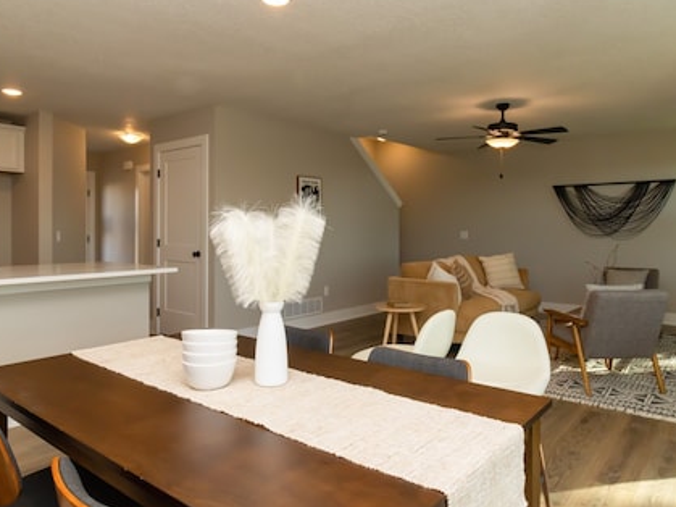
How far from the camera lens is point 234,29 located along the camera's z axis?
3124 mm

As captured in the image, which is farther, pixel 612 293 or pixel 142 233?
pixel 142 233

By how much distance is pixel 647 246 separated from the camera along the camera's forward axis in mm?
6489

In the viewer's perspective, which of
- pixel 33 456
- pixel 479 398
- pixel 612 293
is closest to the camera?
pixel 479 398

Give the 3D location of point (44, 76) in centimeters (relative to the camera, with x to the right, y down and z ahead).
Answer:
(-233, -140, 403)

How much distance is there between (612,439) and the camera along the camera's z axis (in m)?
2.84

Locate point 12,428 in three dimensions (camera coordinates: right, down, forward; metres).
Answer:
(-1.92, 1.03, 2.96)

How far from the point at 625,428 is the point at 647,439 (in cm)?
16

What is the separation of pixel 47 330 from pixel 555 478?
3.02 meters

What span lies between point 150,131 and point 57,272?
289 cm

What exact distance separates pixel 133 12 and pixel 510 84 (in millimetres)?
2989

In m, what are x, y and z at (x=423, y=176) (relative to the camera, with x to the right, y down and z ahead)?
(1.40, -1.26, 8.34)

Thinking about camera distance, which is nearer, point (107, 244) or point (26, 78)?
point (26, 78)

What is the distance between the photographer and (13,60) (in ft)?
11.9

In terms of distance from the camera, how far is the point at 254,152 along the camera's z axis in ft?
17.8

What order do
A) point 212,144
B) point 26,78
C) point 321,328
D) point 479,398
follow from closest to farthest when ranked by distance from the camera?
point 479,398, point 26,78, point 212,144, point 321,328

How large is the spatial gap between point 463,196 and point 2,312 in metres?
6.46

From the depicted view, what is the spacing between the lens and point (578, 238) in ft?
23.0

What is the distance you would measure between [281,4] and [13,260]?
4.56m

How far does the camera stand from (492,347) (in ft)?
7.20

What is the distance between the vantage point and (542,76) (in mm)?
4078

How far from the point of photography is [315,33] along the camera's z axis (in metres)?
3.17
